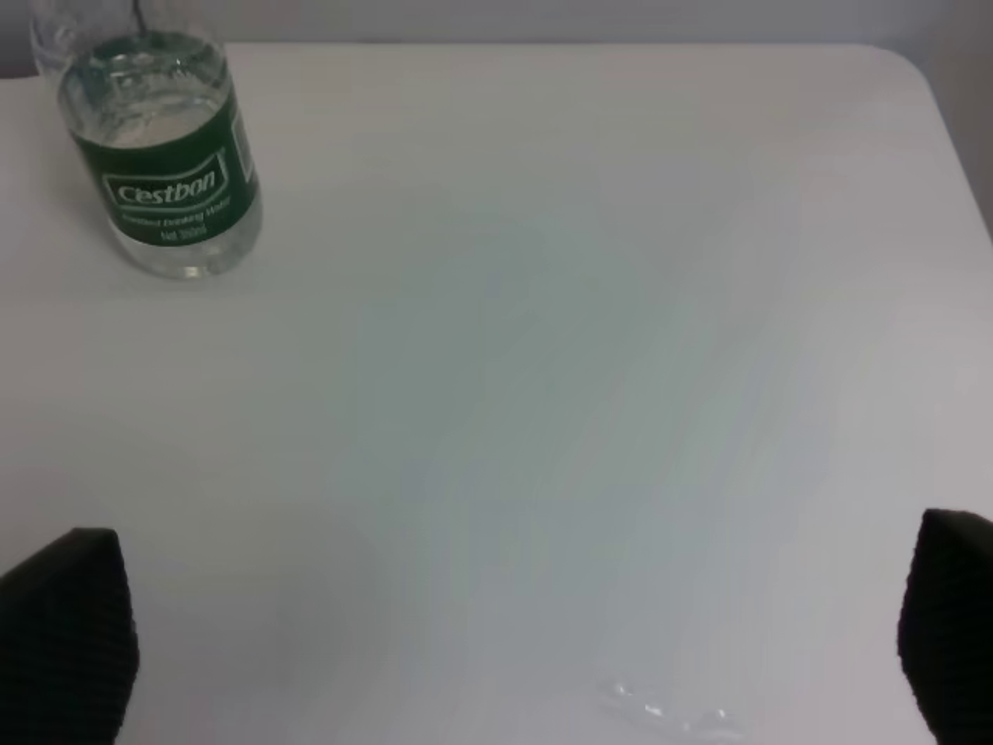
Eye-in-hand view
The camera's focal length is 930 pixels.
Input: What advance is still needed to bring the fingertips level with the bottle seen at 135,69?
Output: 233 mm.
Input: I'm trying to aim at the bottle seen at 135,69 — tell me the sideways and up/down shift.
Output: Left 123 mm, up 49 mm.
